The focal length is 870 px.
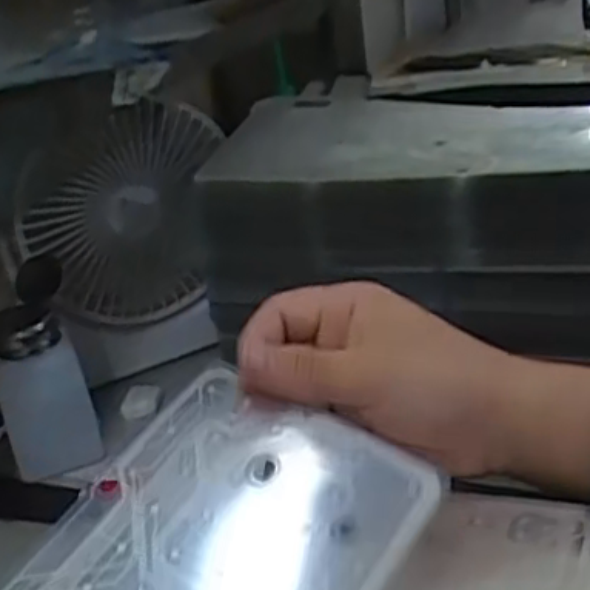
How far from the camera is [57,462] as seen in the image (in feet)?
1.844

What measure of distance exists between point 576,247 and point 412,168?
10.2 cm

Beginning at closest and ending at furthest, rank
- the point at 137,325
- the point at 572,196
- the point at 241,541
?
the point at 241,541 → the point at 572,196 → the point at 137,325

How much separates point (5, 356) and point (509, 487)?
31.3cm

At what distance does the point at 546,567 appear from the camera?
1.113ft

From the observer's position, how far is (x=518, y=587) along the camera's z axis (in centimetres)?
33.1

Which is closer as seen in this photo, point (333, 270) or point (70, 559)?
point (70, 559)

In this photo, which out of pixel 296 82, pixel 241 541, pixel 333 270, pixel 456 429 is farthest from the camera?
pixel 296 82

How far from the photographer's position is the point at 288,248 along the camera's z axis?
0.535 meters

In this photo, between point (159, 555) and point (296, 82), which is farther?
point (296, 82)

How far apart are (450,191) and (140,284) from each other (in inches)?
10.36

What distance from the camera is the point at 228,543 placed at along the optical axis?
0.337m

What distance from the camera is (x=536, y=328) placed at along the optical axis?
0.506 m

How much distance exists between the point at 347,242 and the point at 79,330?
0.227m

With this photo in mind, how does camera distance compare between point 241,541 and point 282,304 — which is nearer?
point 241,541

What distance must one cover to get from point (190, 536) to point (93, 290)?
340mm

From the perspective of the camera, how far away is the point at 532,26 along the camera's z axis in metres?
2.095

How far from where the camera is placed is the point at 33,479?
560 millimetres

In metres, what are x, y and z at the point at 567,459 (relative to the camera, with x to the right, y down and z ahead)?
(0.118, 0.071, 0.378)

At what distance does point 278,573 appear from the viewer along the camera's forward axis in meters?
0.327

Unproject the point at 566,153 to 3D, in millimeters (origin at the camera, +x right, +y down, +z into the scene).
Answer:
(155, -81, 496)

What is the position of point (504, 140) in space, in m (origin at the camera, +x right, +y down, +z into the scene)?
(0.127, -0.094, 0.526)

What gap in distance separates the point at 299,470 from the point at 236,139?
32.2cm
